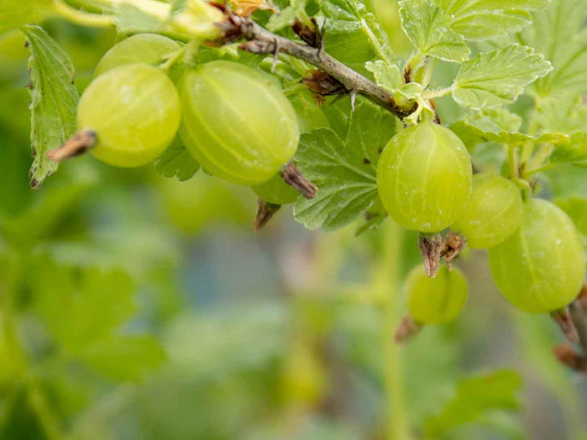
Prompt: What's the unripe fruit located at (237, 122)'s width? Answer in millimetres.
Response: ~15 millimetres

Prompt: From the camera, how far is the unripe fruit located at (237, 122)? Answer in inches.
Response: ~7.1 inches

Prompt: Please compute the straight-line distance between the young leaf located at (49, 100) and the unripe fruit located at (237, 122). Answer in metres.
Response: ~0.036 metres

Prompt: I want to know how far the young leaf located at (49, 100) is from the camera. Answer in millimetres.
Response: ~200 millimetres

